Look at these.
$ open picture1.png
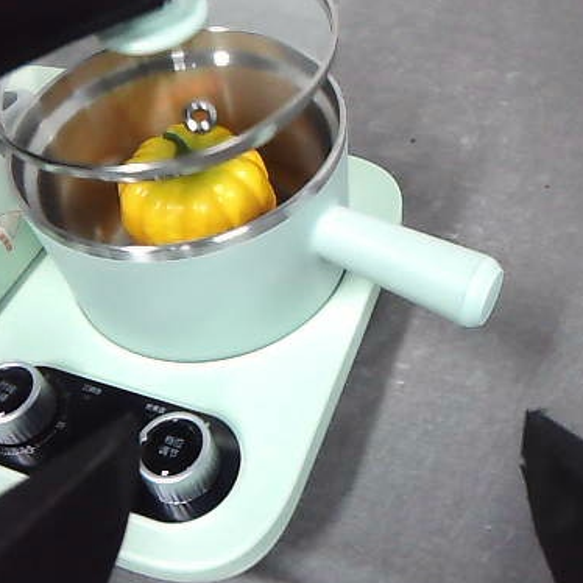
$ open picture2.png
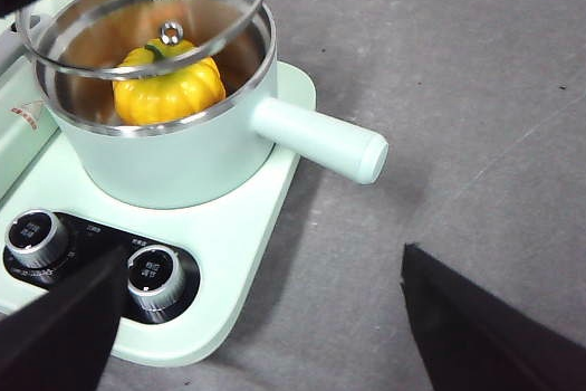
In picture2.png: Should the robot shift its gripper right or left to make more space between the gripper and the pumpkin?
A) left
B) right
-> B) right
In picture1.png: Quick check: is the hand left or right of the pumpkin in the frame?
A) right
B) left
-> A) right
